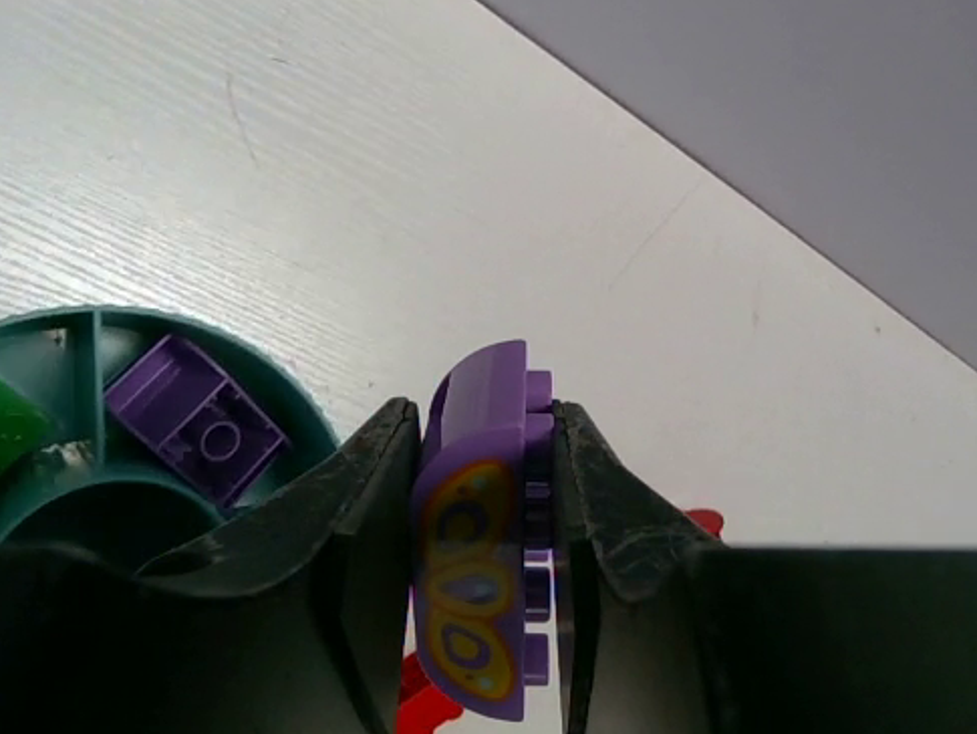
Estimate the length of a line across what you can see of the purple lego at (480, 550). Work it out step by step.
True size: about 6.2 cm
Edge pixels: (479, 712), (483, 349)
Apparent size = sqrt((483 - 479)^2 + (712 - 349)^2) = 363 px
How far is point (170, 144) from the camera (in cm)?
31.4
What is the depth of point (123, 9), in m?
0.31
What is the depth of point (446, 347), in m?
0.38
